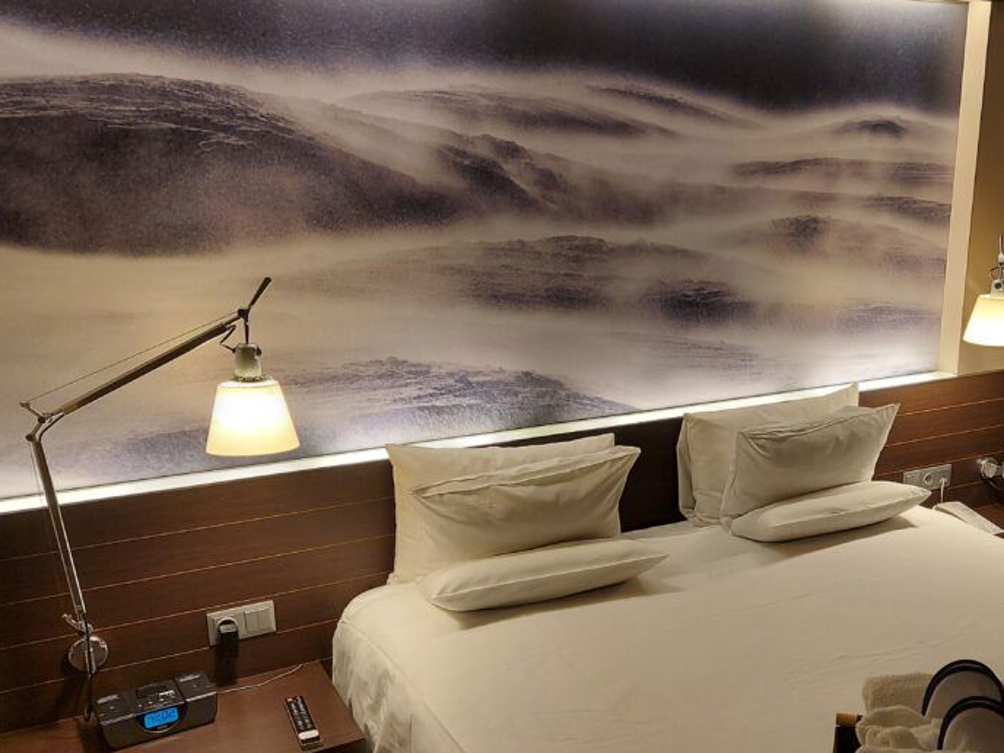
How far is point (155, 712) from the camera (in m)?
2.299
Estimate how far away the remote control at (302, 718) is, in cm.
234.3
